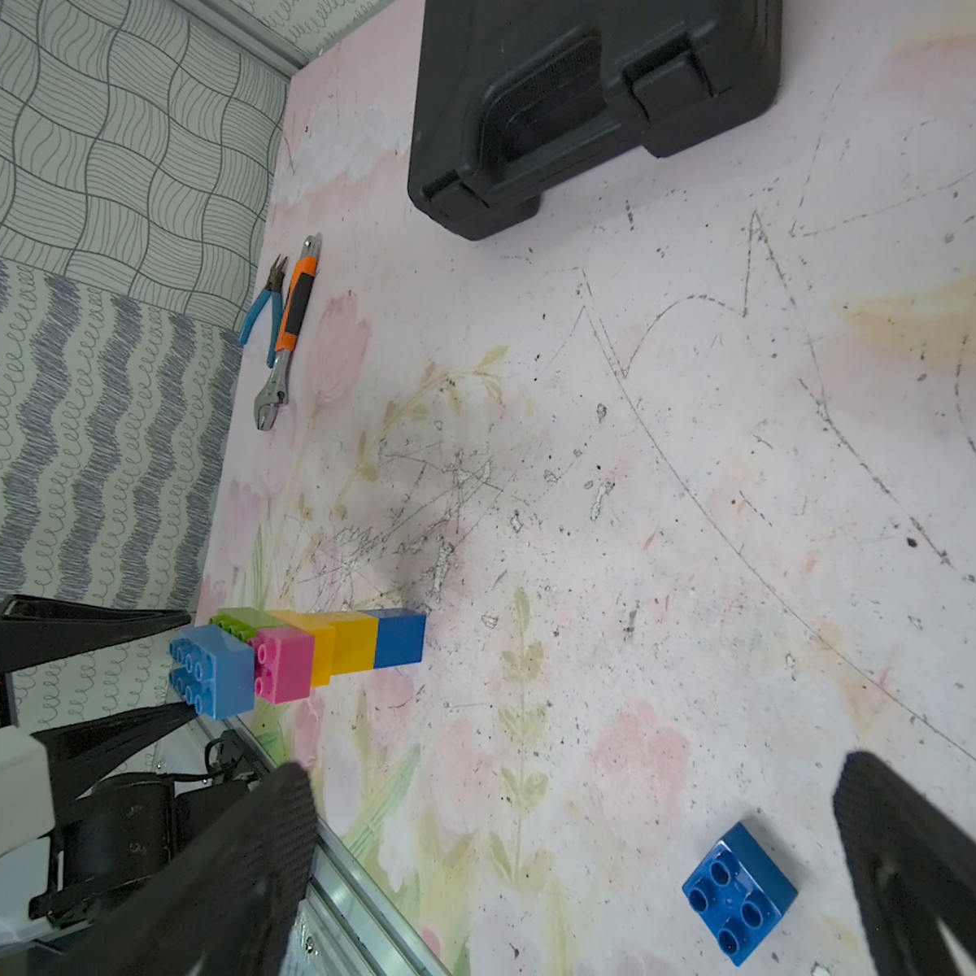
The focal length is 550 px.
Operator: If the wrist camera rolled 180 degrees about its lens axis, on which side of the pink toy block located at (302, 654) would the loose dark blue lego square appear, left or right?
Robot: left
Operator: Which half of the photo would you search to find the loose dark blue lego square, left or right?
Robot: right
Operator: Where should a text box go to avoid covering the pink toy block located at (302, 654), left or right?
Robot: right
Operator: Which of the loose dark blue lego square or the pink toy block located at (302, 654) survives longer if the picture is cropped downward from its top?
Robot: the loose dark blue lego square
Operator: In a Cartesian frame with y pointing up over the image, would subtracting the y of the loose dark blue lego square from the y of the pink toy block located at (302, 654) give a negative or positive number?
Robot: positive
